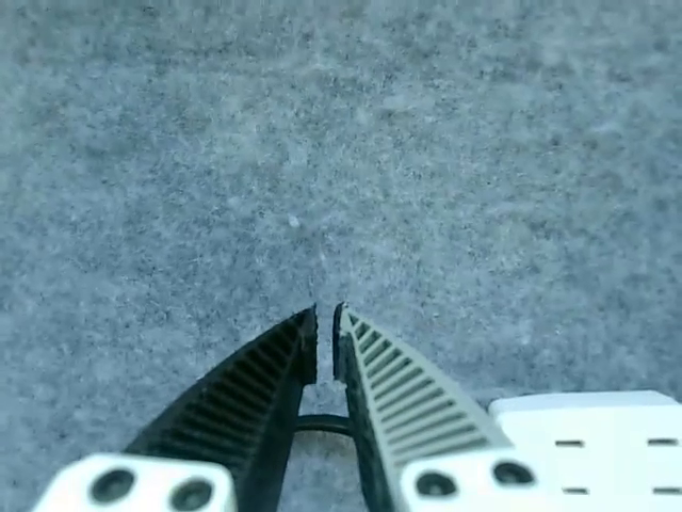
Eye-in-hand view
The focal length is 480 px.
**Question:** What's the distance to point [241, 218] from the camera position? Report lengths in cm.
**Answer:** The camera is 16.4cm from point [241, 218].

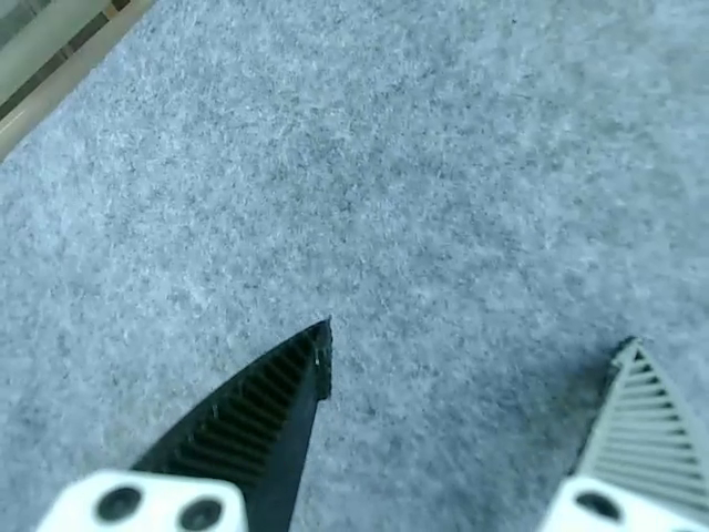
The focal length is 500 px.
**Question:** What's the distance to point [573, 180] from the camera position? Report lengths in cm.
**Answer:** The camera is 12.5cm from point [573, 180].

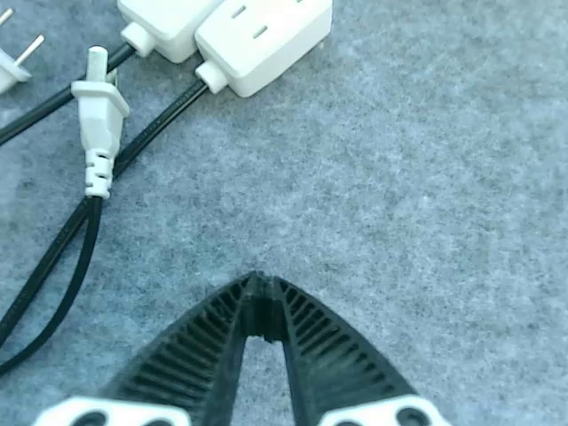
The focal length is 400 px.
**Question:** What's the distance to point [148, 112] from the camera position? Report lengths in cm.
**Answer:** The camera is 15.6cm from point [148, 112].

